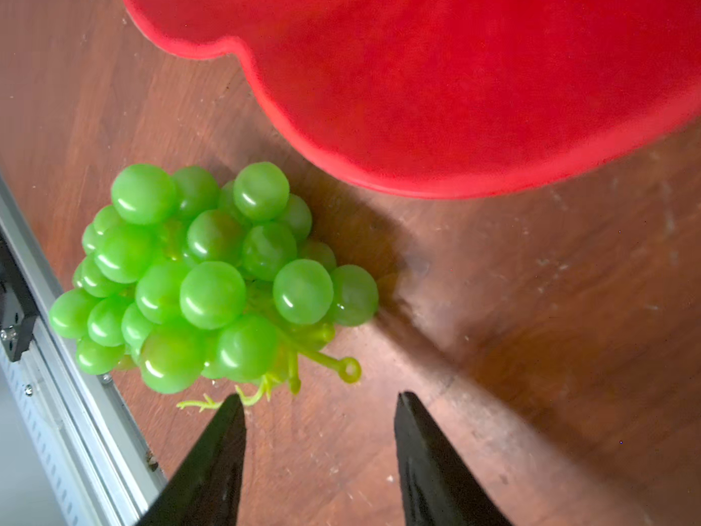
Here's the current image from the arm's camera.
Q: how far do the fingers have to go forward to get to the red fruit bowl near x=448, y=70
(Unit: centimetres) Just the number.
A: 2.4
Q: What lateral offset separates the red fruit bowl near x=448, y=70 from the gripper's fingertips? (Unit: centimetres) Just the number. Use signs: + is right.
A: +3.1
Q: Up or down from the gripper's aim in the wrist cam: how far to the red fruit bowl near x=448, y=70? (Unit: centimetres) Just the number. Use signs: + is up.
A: +8.0
